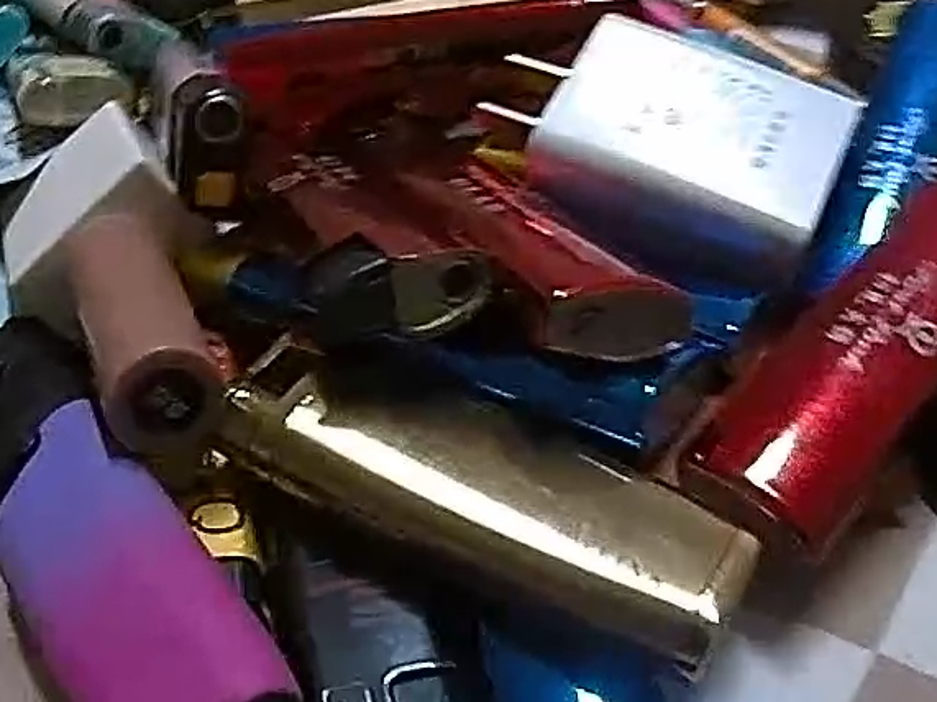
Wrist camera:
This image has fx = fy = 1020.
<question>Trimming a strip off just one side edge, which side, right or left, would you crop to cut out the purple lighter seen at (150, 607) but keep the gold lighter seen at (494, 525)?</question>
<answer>left</answer>
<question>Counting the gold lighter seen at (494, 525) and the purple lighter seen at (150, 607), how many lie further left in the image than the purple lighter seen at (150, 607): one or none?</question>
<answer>none</answer>
